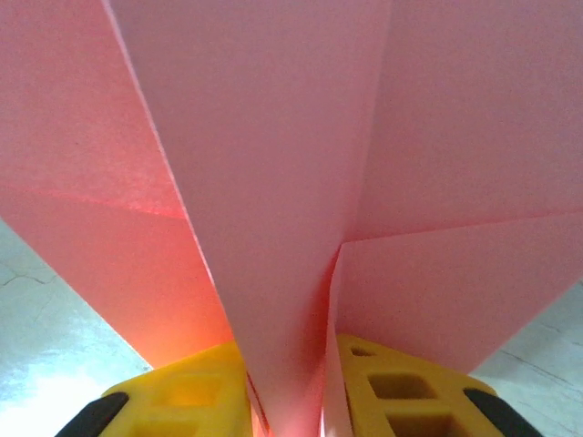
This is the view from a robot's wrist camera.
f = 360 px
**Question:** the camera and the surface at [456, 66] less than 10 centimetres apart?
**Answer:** yes

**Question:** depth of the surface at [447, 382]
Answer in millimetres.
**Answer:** 65 millimetres, roughly.

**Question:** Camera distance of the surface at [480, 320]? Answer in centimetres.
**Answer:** Close to 8.6 centimetres.

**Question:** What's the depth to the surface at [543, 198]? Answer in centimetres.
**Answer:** I'd estimate 7.6 centimetres.

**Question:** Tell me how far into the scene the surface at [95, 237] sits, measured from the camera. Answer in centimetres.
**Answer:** I'd say 10.9 centimetres.

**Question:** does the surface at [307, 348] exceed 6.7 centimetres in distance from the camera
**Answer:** yes

